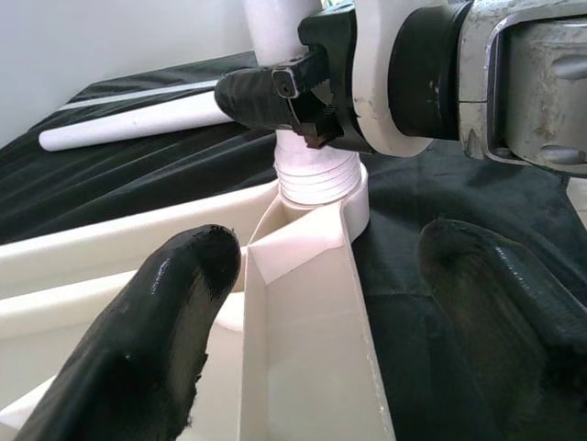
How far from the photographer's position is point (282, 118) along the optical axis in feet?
0.486

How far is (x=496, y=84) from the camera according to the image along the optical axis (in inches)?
4.04

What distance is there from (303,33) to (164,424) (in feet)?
0.444

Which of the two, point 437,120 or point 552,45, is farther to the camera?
point 437,120

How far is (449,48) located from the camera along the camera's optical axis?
108mm

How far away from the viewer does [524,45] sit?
3.69 inches

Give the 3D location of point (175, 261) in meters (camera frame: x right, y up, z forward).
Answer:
(-0.023, -0.008, 0.072)

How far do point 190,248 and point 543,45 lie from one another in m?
0.095

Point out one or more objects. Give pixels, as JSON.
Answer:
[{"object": "corner socket", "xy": [358, 207]}]

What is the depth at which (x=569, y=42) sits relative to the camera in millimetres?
83

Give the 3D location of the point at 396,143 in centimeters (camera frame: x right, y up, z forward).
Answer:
(3.7, 2.8, 14.0)

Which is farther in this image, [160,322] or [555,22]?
[555,22]

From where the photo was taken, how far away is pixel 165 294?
0.216ft

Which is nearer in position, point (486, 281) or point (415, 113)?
point (486, 281)

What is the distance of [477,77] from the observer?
0.344ft

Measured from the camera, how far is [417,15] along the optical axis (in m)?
0.118

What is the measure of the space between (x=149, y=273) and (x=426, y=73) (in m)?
0.098
